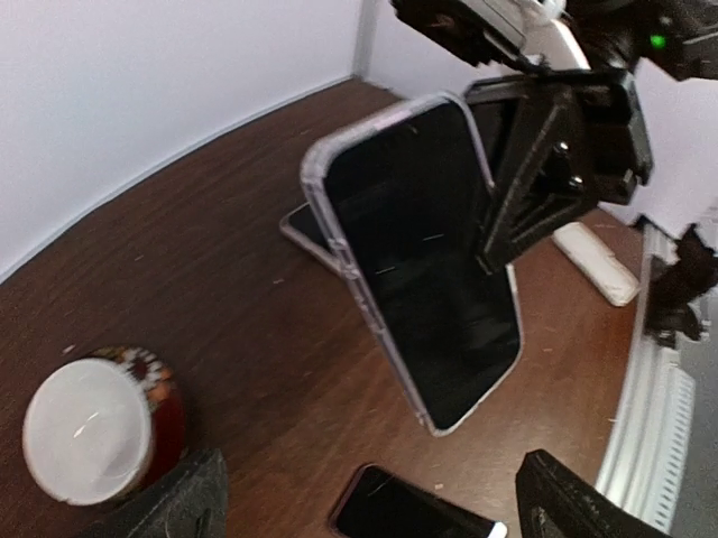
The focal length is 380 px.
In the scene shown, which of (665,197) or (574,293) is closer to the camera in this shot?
(574,293)

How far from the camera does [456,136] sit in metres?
0.13

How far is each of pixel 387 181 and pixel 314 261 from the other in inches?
12.61

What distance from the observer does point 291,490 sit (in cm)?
28.0

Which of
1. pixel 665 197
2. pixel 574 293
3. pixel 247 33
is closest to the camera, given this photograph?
pixel 574 293

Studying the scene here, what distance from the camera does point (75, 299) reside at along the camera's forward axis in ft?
1.14

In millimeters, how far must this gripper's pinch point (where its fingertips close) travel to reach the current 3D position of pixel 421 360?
64

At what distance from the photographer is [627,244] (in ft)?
1.82

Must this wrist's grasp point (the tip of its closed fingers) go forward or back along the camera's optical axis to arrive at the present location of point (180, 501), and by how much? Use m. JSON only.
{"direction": "back", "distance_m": 0.025}

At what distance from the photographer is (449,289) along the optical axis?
0.485 ft

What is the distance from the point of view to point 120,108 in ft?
1.33

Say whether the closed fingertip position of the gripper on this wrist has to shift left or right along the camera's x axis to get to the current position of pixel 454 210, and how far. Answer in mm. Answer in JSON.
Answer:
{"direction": "right", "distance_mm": 31}

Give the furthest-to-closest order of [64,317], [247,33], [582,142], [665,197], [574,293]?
[665,197] → [247,33] → [574,293] → [64,317] → [582,142]

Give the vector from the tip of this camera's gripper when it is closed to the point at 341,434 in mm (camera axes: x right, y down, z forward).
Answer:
(-26, 84, 225)

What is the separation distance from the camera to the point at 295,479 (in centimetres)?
28.7

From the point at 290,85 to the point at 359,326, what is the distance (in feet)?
1.74

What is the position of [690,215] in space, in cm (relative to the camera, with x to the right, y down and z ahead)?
(63.4, -12.8, 55.0)

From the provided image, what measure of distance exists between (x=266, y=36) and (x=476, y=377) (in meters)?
0.64

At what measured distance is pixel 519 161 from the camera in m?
0.14

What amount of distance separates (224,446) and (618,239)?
0.66 metres

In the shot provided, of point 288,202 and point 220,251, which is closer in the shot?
point 220,251

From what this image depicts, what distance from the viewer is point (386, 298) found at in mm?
132

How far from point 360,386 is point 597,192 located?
0.871ft

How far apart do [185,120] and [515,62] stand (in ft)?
1.77

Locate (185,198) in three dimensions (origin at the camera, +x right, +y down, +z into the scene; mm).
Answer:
(-249, -111, 464)

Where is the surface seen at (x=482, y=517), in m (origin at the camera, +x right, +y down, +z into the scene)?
(0.102, 0.212, 0.282)

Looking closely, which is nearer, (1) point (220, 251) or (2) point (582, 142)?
(2) point (582, 142)
